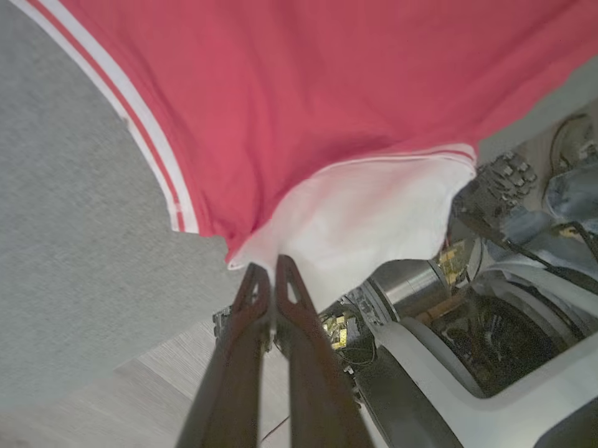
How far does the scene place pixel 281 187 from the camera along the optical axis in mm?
188

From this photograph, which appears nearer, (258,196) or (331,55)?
(331,55)

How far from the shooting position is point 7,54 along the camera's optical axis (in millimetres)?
122

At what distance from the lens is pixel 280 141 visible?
0.180 m

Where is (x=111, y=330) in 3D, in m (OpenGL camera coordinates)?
(-0.150, -0.085, -0.227)

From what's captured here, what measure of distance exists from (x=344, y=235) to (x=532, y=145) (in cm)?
85.0

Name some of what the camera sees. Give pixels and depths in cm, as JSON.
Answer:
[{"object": "garment", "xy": [309, 94], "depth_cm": 17.1}]

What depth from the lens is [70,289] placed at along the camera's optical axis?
7.54 inches

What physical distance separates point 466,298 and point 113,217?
41.2 cm

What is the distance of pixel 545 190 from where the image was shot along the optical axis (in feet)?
2.725

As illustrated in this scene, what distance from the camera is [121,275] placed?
0.200 metres

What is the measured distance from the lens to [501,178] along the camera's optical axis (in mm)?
563

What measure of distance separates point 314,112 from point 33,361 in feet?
0.926

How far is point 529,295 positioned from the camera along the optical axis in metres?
0.325

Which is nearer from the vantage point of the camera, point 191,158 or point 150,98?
point 150,98

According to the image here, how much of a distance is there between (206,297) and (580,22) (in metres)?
0.327

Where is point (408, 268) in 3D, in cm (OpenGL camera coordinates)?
(16.0, -6.6, -46.1)

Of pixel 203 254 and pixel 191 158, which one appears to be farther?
pixel 203 254
